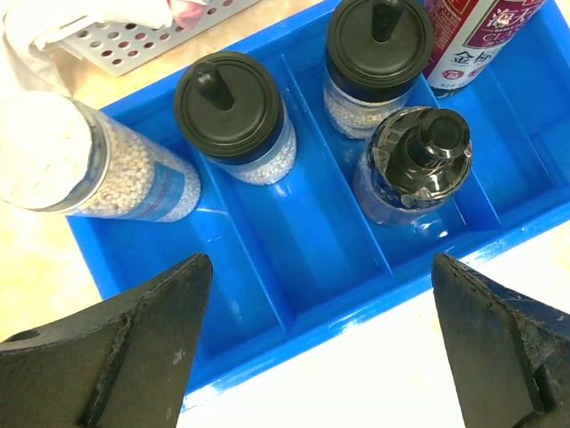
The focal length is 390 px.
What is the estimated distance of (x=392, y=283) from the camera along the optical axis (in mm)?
247

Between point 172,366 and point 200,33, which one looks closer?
point 172,366

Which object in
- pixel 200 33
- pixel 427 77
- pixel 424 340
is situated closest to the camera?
pixel 427 77

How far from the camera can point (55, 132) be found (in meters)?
0.188

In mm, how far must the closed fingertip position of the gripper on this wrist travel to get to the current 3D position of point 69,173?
125

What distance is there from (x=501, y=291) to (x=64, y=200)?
187 mm

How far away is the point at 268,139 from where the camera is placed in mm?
226

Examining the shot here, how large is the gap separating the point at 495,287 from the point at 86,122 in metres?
0.185

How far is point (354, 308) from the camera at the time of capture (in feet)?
0.774

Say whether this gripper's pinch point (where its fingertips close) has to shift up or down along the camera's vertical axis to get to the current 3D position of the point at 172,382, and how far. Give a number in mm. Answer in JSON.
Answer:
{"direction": "down", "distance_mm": 29}

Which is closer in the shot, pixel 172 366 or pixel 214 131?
pixel 172 366

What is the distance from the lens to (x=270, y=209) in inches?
12.94

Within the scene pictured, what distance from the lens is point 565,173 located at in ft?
0.924

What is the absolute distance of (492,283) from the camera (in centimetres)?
10.6

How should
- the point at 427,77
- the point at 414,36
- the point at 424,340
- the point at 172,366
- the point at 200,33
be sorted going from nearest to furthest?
the point at 172,366 < the point at 414,36 < the point at 427,77 < the point at 424,340 < the point at 200,33

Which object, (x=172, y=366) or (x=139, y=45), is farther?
(x=139, y=45)

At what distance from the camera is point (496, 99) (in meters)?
0.313

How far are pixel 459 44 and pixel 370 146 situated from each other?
0.293ft

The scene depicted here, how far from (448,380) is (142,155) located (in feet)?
0.942

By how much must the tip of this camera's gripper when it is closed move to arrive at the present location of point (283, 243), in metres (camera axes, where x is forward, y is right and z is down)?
(0.177, -0.014, 0.006)

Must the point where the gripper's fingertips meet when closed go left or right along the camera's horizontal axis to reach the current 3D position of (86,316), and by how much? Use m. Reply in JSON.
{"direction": "left", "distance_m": 0.058}

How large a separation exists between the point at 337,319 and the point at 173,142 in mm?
192

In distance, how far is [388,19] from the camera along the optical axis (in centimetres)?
18.9

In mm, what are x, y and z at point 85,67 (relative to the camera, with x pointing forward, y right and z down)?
(360, -178, -132)

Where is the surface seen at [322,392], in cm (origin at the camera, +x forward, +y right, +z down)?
(31.6, 3.2, 14.8)

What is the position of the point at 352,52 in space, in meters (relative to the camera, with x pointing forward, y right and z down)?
(0.216, 0.039, -0.092)

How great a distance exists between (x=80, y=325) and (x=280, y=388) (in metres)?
0.269
